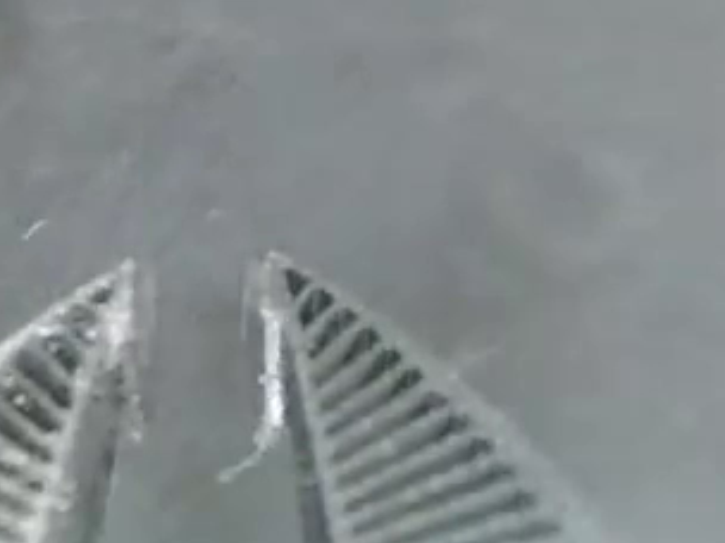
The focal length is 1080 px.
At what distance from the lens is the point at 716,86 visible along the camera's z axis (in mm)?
237

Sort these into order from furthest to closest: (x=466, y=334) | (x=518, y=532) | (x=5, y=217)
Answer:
(x=466, y=334)
(x=5, y=217)
(x=518, y=532)

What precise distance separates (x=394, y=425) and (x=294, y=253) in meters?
0.085

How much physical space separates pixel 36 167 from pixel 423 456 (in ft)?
0.299

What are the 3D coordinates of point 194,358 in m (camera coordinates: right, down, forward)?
(-0.027, 0.014, 0.176)

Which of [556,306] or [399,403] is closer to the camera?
[399,403]

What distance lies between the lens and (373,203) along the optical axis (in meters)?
0.194

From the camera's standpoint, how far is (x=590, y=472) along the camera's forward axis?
0.213 meters

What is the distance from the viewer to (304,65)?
0.620ft

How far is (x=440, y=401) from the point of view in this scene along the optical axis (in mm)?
108

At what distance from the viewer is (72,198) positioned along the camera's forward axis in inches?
6.60

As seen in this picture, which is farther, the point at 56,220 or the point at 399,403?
the point at 56,220

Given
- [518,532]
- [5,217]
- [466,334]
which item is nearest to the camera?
[518,532]

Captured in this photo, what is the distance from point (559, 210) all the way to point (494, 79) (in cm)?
2.8

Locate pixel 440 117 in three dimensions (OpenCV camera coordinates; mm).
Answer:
(14, -29, 202)

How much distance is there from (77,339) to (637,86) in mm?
149

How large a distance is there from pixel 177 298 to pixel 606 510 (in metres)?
0.093

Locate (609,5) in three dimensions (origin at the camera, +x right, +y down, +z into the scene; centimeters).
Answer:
(5.0, -5.4, 22.4)

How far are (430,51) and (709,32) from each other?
0.070m

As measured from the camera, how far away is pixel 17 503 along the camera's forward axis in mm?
92

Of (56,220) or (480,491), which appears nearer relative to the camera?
(480,491)

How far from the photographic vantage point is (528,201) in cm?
21.1

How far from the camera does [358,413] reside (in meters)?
0.106
